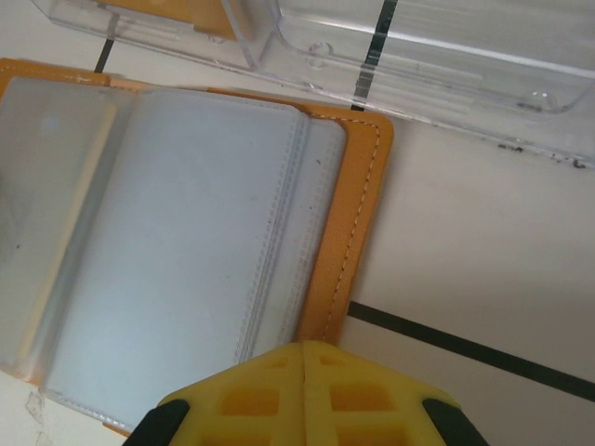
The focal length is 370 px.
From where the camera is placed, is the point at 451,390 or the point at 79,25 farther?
the point at 79,25

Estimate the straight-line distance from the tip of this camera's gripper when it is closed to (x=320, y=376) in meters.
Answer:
0.023

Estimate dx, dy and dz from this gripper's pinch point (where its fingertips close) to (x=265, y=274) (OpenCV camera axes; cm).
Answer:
(-1.0, -2.2, 0.0)

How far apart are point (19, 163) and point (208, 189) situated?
7.8 centimetres

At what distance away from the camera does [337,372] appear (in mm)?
73

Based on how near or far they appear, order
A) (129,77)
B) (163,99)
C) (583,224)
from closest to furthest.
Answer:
(583,224), (163,99), (129,77)

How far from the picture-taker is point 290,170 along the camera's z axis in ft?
0.311

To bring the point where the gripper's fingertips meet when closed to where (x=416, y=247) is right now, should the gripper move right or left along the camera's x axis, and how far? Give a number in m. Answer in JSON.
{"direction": "right", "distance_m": 0.029}

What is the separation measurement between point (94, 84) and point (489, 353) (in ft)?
0.480

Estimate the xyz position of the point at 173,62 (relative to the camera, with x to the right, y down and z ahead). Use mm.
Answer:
(-43, -56, 125)

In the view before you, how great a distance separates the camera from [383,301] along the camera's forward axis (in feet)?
0.313

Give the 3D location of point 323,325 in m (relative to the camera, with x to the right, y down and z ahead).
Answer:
(0.007, 0.025, 0.093)

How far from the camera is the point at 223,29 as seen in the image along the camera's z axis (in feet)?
0.368

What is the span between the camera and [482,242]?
3.59 inches

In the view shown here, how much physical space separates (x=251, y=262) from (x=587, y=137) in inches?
3.47

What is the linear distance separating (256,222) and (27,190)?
0.086 m

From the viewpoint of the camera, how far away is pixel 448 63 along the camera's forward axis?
0.327 ft

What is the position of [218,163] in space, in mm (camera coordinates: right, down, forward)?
(-21, -17, 100)

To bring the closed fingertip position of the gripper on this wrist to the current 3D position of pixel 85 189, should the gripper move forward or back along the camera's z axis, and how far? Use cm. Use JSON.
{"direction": "forward", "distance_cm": 2.2}

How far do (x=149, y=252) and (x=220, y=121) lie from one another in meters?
0.042

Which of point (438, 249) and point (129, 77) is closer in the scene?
point (438, 249)

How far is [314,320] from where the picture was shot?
0.094 m

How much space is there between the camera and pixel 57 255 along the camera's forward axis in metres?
0.114

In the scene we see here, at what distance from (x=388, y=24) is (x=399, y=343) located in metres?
0.090

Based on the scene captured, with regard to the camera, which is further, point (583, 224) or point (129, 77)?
point (129, 77)

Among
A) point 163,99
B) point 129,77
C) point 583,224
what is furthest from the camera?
point 129,77

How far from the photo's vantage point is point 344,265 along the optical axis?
0.094 meters
